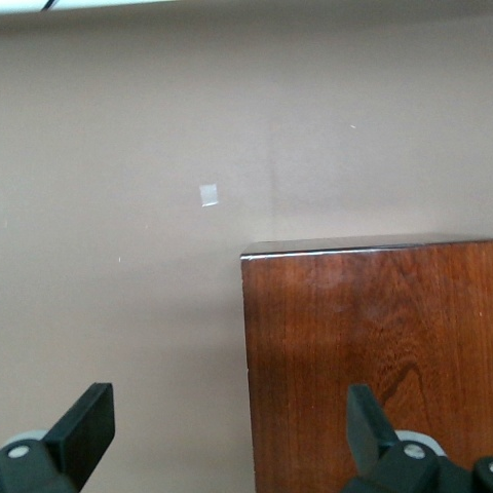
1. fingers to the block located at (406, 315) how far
26.2 centimetres
